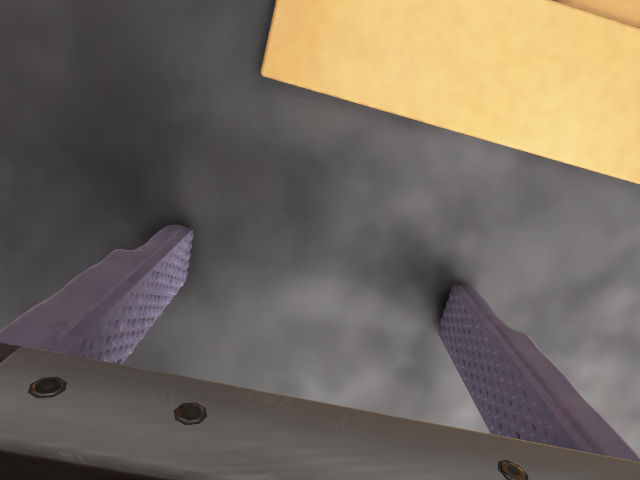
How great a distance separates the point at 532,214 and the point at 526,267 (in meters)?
0.02

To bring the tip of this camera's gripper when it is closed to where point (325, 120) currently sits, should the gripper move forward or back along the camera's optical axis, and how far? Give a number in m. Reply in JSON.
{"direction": "back", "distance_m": 0.020}

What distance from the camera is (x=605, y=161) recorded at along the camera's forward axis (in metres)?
0.16

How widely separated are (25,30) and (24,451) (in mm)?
160

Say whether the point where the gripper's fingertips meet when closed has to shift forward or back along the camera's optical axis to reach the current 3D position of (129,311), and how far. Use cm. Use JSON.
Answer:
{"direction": "back", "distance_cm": 6.5}

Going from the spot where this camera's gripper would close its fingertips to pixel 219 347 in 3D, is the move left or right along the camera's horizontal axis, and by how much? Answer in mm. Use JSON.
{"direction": "left", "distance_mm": 45}

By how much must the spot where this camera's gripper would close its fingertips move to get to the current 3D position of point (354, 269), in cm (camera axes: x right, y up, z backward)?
(1.5, 0.6, 0.2)

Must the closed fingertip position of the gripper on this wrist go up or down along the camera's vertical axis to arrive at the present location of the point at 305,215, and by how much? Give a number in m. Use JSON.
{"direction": "up", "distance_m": 0.028}

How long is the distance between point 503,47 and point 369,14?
4.9 centimetres

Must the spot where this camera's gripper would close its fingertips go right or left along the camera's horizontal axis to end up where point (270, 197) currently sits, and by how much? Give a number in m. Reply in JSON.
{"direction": "left", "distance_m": 0.020}

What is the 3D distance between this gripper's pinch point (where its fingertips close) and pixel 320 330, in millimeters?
23

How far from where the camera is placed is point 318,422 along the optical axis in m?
0.07

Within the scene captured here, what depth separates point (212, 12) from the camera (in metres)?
0.15

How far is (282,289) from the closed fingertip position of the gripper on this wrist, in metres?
0.02

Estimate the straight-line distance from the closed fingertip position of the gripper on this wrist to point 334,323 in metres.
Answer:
0.02

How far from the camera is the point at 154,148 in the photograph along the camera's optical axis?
168mm

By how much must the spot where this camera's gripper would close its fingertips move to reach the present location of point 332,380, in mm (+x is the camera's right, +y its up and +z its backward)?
(6, -46, -14)

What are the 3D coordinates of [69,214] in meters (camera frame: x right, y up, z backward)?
(-0.101, 0.010, -0.176)

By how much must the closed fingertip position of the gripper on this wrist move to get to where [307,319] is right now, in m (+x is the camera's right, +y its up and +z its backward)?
(-0.005, -0.017, -0.005)

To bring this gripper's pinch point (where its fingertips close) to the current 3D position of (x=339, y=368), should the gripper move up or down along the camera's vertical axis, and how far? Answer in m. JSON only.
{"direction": "down", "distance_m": 0.040}
